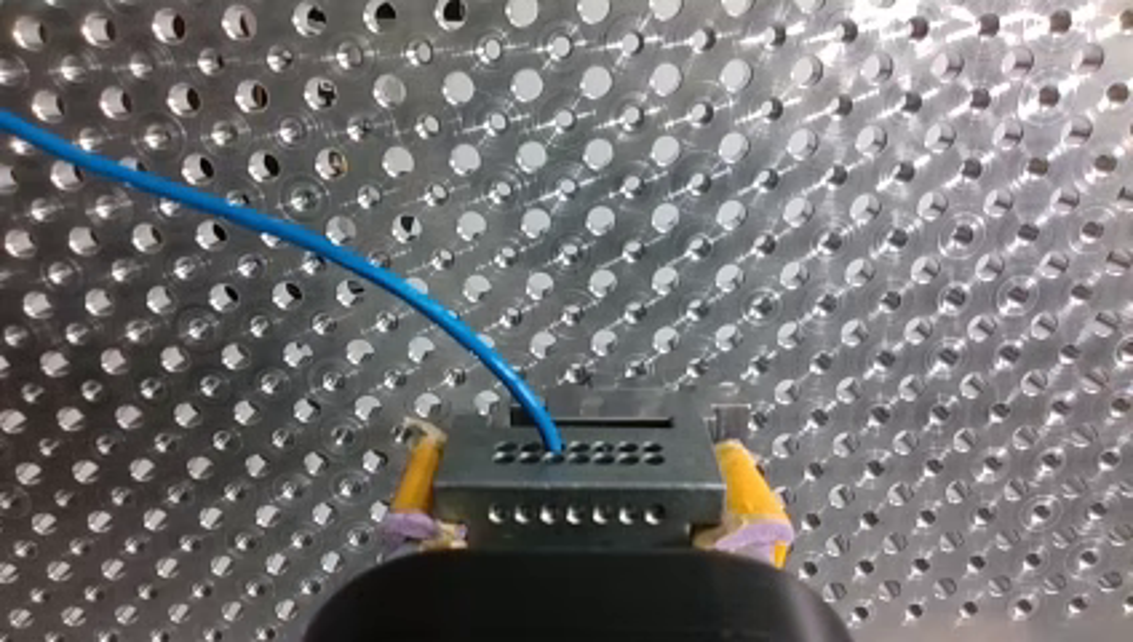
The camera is 244 mm above the work surface.
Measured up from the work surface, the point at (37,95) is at 0 mm.
